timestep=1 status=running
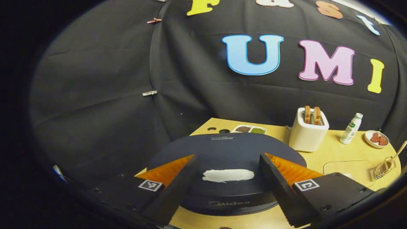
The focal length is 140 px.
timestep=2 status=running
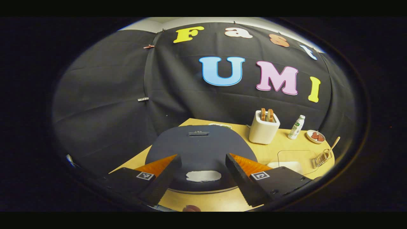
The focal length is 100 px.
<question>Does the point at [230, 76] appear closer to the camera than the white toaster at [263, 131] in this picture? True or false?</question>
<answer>false</answer>
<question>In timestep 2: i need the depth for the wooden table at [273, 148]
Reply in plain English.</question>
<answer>Around 15.9 inches.</answer>
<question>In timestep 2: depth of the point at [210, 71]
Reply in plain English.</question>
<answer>Maybe 26.6 inches.</answer>
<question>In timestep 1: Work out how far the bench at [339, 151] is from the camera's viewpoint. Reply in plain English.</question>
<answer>About 13.1 inches from the camera.</answer>
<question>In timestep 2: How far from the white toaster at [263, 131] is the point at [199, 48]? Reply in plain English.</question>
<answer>I get 29.8 inches.</answer>
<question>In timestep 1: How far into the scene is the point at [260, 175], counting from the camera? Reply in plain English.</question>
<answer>Somewhere near 4.9 inches.</answer>
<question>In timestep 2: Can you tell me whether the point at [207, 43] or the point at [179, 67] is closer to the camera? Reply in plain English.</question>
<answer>That's the point at [207, 43].</answer>
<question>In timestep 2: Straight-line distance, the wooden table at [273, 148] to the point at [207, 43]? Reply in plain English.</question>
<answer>approx 34.9 inches</answer>
